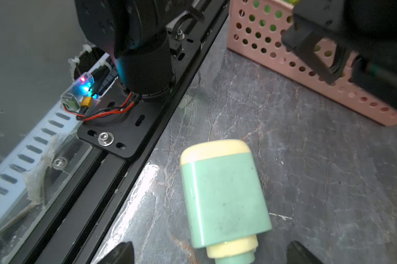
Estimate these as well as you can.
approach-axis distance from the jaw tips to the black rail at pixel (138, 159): 108 mm
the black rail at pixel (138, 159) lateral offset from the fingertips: 82 mm left
